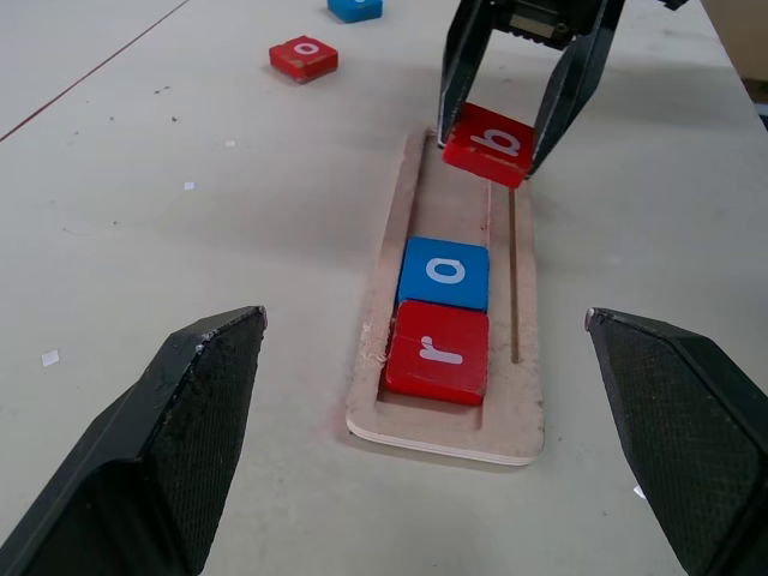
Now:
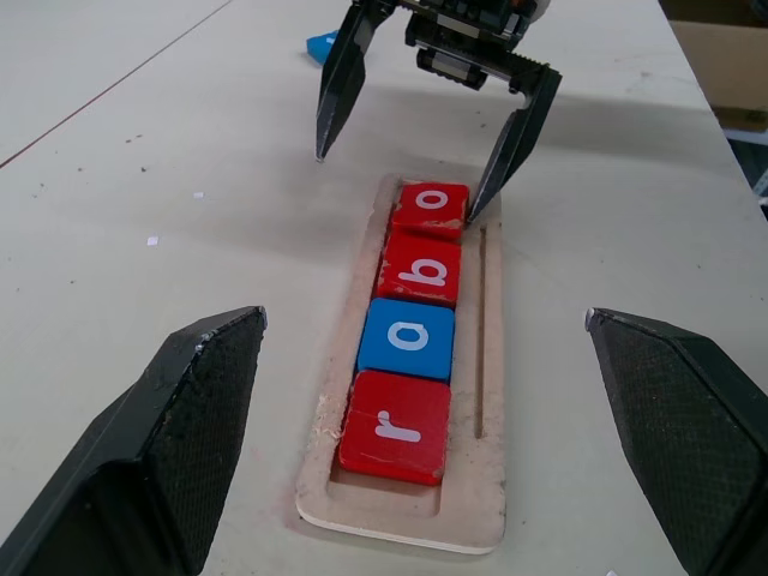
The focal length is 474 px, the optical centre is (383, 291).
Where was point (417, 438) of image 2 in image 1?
[459, 361]
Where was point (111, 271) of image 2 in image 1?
[151, 214]
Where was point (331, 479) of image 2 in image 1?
[378, 398]
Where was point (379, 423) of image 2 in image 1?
[423, 346]
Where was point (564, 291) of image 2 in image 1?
[592, 235]
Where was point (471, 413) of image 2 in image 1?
[507, 341]
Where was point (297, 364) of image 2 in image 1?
[337, 298]
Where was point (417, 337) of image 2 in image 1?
[454, 272]
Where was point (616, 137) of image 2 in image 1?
[639, 93]
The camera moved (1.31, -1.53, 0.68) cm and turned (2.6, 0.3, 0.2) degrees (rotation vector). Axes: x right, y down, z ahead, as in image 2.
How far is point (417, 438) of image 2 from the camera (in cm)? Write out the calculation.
Same point in image 1: (459, 361)
Lens distortion: small
Corrected for the turn = (459, 361) rotated by (-2.6, -0.3, -0.2) degrees = (457, 383)
Disparity in y = 383 - 438 = -55 px
Pixels from centre = 383 - 291 = 92 px
Depth = (focal length * move down - pixels from centre * move ahead) / disparity = (474 * (-1.53) - 92 * 0.68) / (-55) = (-725.22 - 62.56) / (-55) = -787.78 / (-55) = 14.3 cm
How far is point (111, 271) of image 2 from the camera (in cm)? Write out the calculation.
Same point in image 1: (151, 214)
Lens distortion: small
Corrected for the turn = (151, 214) rotated by (-2.6, -0.3, -0.2) degrees = (149, 237)
Disparity in x = 149 - 111 = 38 px
Pixels from centre = 149 - 383 = -234 px
Depth = (focal length * move right - pixels from centre * move ahead) / disparity = (474 * 1.31 - (-234) * 0.68) / 38 = (620.94 - (-159.12)) / 38 = 780.06 / 38 = 20.5 cm
